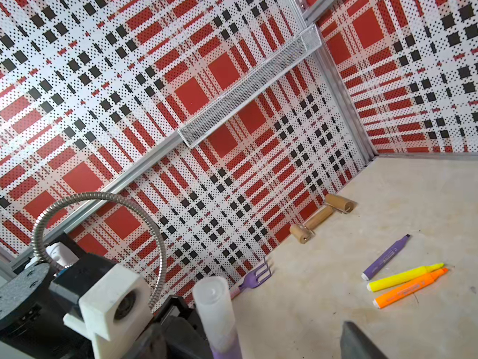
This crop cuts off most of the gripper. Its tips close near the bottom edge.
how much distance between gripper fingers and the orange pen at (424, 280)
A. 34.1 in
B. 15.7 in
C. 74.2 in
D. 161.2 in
B.

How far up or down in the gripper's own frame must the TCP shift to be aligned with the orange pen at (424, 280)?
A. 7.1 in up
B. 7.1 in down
B.

